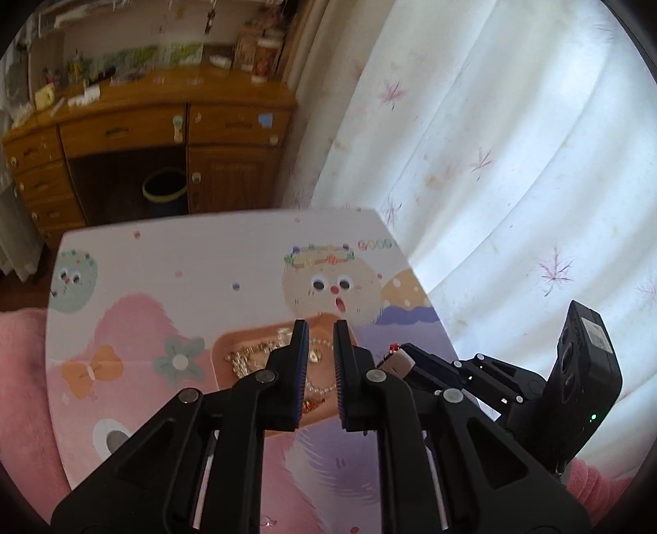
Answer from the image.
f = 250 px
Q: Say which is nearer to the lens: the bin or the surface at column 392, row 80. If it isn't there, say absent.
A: The surface at column 392, row 80.
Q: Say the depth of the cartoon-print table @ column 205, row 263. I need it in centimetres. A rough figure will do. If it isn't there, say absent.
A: Roughly 36 centimeters.
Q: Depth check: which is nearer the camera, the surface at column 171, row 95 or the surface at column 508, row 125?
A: The surface at column 508, row 125.
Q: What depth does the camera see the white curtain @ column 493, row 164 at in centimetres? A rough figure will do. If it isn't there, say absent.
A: Roughly 31 centimeters.
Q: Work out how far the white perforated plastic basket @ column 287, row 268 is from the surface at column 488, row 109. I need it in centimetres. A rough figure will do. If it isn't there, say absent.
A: absent
